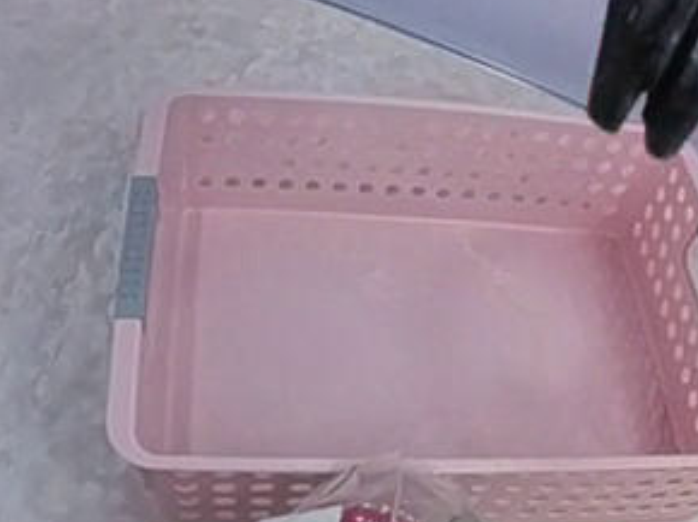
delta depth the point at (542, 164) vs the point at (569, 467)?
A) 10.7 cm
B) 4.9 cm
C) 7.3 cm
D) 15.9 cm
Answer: D
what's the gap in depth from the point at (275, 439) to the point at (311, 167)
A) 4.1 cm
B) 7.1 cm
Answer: B
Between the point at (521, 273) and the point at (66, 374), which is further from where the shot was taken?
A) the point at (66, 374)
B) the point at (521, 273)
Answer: B
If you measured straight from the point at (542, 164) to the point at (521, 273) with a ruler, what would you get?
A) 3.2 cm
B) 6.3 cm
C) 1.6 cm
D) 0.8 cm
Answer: B
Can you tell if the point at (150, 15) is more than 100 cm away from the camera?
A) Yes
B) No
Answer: B
